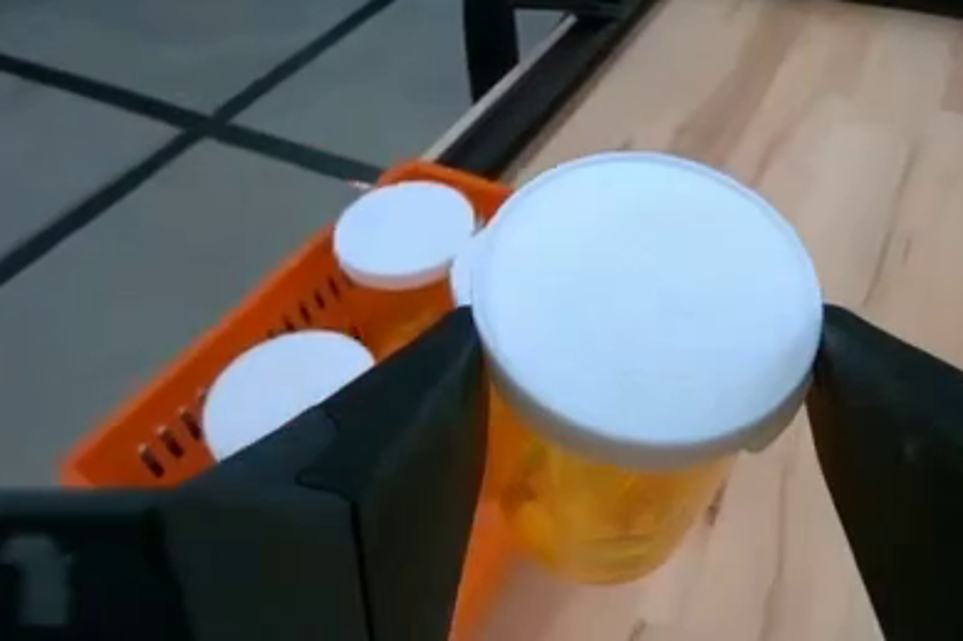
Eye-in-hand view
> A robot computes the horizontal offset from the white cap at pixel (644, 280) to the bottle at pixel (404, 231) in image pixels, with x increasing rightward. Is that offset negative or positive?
Negative
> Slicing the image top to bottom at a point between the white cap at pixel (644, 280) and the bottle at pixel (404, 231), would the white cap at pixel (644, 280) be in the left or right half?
Right
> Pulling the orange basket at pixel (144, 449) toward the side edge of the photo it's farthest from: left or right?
Right
